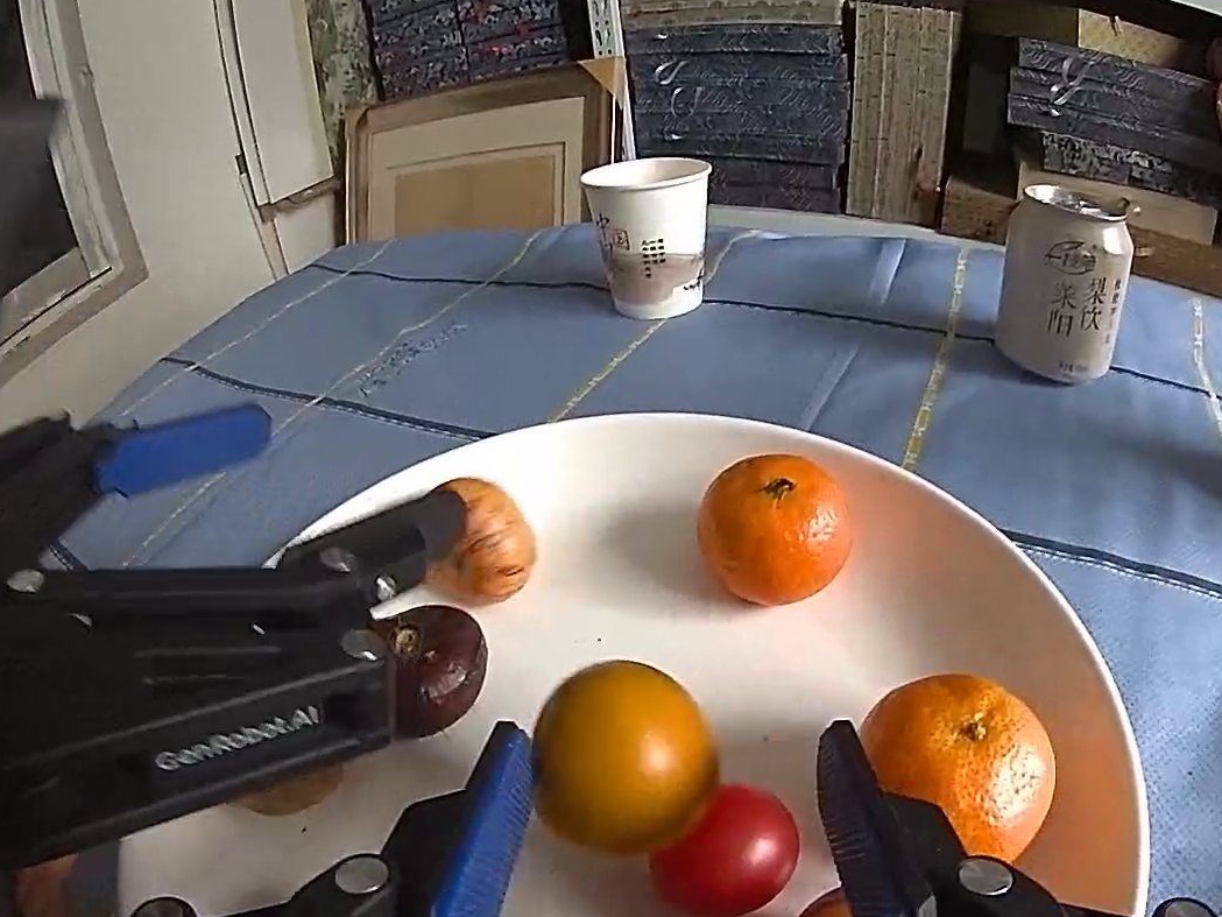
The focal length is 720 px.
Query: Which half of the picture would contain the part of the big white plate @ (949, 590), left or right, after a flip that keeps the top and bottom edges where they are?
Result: left
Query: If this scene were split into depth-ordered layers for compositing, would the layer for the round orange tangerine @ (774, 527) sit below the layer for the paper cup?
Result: no
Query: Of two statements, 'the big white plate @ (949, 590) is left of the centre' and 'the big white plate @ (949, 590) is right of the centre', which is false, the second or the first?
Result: the first
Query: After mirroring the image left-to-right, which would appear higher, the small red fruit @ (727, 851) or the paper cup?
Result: the paper cup
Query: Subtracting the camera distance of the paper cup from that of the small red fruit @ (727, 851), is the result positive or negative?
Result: negative
